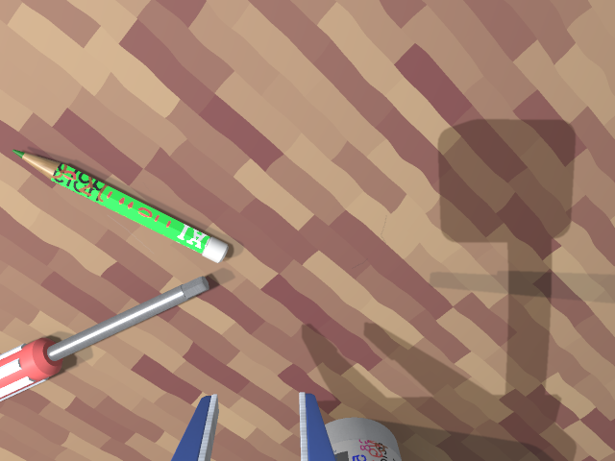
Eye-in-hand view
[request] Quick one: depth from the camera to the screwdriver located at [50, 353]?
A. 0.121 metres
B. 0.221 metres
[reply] B.
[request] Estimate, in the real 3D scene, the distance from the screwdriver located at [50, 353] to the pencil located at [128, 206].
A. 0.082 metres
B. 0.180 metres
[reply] A.
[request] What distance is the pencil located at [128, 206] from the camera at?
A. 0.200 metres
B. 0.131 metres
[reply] A.
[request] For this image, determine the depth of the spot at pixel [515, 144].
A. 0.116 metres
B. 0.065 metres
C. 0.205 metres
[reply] C.
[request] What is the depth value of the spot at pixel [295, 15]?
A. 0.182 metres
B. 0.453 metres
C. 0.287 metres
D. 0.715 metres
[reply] A.
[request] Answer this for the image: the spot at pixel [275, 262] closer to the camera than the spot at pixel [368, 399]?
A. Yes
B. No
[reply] A.
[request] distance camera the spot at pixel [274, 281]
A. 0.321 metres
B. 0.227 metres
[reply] B.
